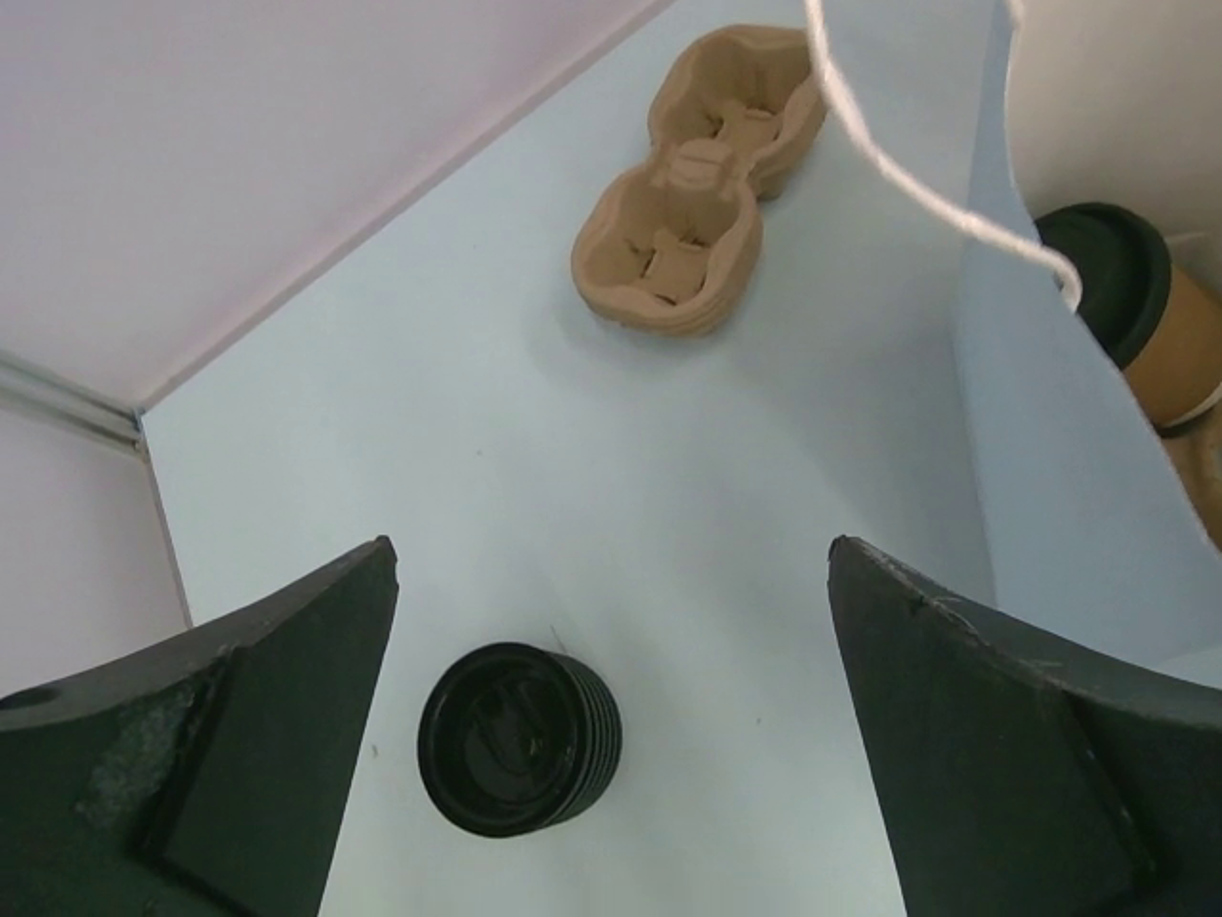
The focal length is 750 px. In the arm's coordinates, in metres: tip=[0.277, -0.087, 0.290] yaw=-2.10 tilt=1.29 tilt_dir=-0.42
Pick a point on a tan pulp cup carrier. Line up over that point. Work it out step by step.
Tan pulp cup carrier: pixel (703, 182)
Spot straight below the gripper: (797, 684)
Gap right in the image ≈ -0.020 m
Gap up in the image ≈ 0.284 m
Image right, in the arm's axes = (cos(yaw), sin(yaw)) = (cos(-2.10), sin(-2.10)) = (-0.505, -0.863)
Image up, in the arm's axes = (-sin(yaw), cos(yaw)) = (0.863, -0.505)
Move = gap right * image right + gap up * image up = -0.020 * (-0.505, -0.863) + 0.284 * (0.863, -0.505) = (0.255, -0.126) m
Goal = tip + move = (0.277, -0.087) + (0.255, -0.126) = (0.532, -0.213) m
Distance to move = sqrt(0.255^2 + (-0.126)^2) = 0.284 m
Already lined up (within 0.02 m)? 0.284 >= 0.02, so no
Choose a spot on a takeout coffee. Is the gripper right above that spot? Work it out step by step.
Takeout coffee: pixel (1127, 316)
Spot straight below the gripper: (797, 684)
Gap right in the image ≈ 0.153 m
Gap up in the image ≈ 0.121 m
Image right, in the arm's axes = (cos(yaw), sin(yaw)) = (cos(-2.10), sin(-2.10)) = (-0.505, -0.863)
Image up, in the arm's axes = (-sin(yaw), cos(yaw)) = (0.863, -0.505)
Move = gap right * image right + gap up * image up = 0.153 * (-0.505, -0.863) + 0.121 * (0.863, -0.505) = (0.027, -0.193) m
Goal = tip + move = (0.277, -0.087) + (0.027, -0.193) = (0.304, -0.280) m
Distance to move = sqrt(0.027^2 + (-0.193)^2) = 0.195 m
Lined up (within 0.02 m)? 0.195 >= 0.02, so no
